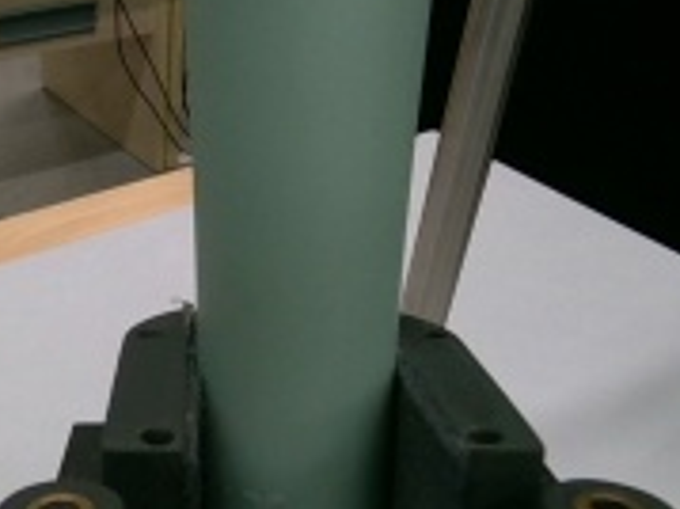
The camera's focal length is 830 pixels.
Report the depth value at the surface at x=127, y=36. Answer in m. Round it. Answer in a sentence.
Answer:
The distance between the lens and the surface at x=127, y=36 is 1.70 m.
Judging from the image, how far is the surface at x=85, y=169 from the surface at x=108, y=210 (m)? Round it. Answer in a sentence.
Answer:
The direct distance between the surface at x=85, y=169 and the surface at x=108, y=210 works out to 1.42 m.
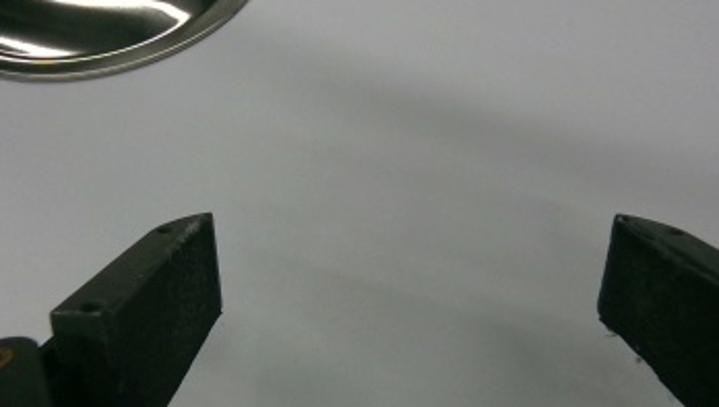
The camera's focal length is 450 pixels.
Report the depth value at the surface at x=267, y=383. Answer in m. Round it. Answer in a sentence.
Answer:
The distance between the lens and the surface at x=267, y=383 is 0.11 m.
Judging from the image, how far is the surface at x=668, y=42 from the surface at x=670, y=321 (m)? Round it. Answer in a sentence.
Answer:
The direct distance between the surface at x=668, y=42 and the surface at x=670, y=321 works out to 0.15 m.
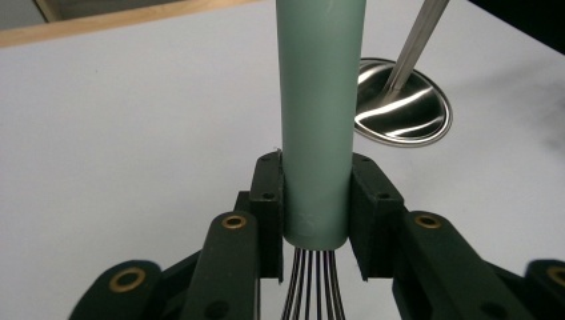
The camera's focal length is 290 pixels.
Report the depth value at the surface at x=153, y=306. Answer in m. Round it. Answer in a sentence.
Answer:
The distance between the lens and the surface at x=153, y=306 is 0.05 m.
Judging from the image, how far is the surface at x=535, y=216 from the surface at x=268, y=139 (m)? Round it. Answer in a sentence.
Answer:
The direct distance between the surface at x=535, y=216 and the surface at x=268, y=139 works out to 0.26 m.
